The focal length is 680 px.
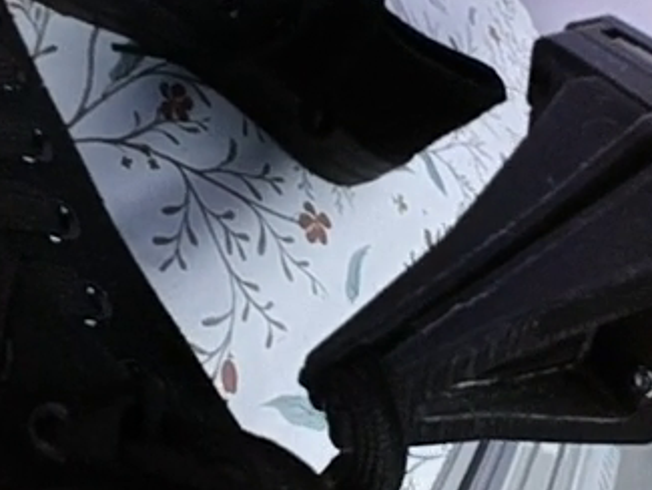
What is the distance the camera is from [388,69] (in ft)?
0.742

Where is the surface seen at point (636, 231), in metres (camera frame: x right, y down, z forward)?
(0.050, -0.001, 0.102)

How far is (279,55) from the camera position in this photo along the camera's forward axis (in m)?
0.204

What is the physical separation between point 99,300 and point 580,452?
1.263ft

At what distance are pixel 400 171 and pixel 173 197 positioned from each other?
0.146 m

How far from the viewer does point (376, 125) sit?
0.803 ft

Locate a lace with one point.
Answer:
(358, 472)

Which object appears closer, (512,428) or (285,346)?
(512,428)

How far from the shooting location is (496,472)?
12.70 inches

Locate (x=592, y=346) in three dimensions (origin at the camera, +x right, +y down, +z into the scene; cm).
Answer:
(5.4, 2.1, 13.1)

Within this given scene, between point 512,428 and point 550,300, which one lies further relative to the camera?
point 512,428

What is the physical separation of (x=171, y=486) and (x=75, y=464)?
1.7 centimetres

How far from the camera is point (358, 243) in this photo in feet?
0.929

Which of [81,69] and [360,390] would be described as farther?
[81,69]

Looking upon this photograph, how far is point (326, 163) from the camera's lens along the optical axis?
10.34 inches

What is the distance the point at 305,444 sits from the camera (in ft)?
0.739

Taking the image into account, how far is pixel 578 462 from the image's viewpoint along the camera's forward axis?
41.1cm
